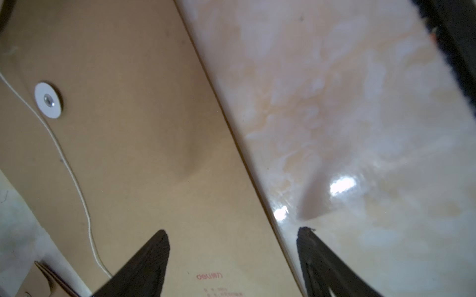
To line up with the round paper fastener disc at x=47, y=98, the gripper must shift left.
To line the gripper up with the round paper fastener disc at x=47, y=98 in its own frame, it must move 6.0 cm up.
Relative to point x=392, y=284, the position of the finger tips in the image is higher.
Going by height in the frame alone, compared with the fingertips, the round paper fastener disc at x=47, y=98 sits higher.
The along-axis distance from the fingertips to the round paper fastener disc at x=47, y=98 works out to 6.0 cm.
